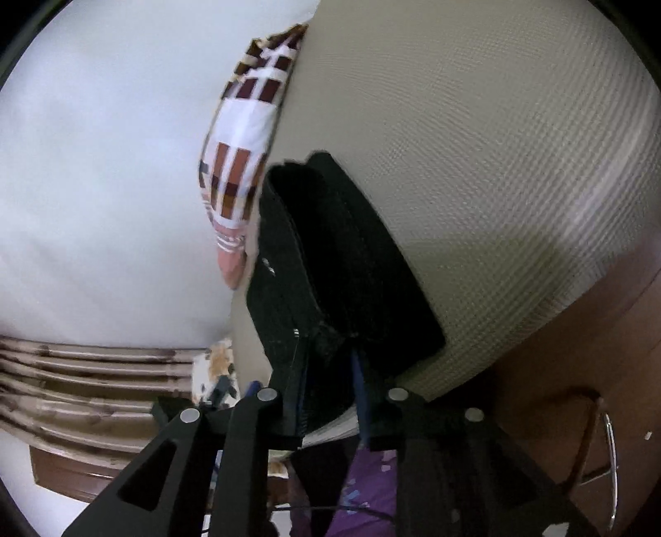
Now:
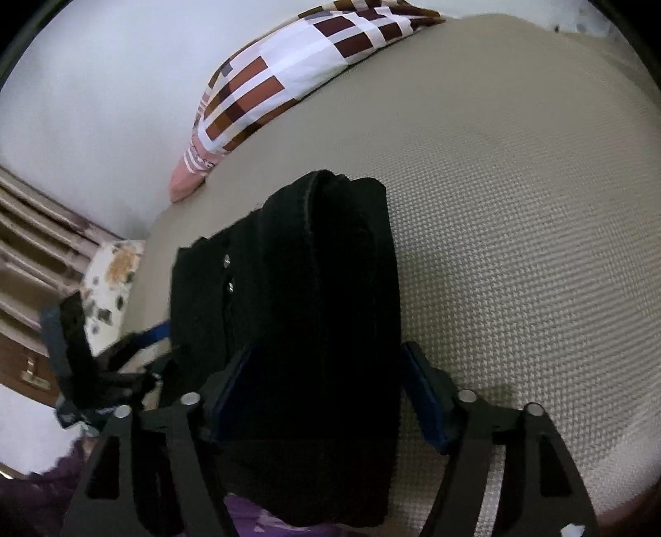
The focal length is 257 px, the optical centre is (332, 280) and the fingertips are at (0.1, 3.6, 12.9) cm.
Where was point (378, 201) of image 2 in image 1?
[330, 166]
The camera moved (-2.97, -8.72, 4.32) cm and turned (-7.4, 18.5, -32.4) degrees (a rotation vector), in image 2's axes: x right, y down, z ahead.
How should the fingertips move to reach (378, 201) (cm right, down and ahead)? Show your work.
In image 1: (330, 166)
Lens distortion: too large to triangulate
Depth by eye ≈ 16.2 cm
Right of the camera ≈ 3.0 cm
Down from the camera ≈ -5.2 cm
From the fingertips = (right, down, depth) - fingertips = (3.0, -5.2, 16.2) - (0.1, 3.6, 12.9) = (2.9, -8.8, 3.3) cm
Between the fingers? no
